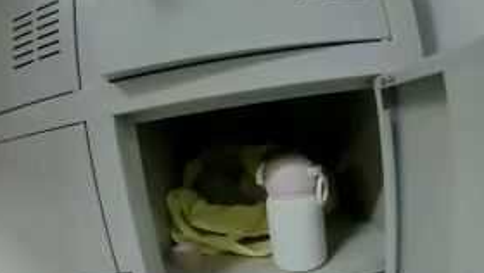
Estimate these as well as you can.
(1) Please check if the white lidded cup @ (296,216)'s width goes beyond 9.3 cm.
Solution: no
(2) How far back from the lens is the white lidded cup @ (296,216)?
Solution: Estimated at 28.9 cm.
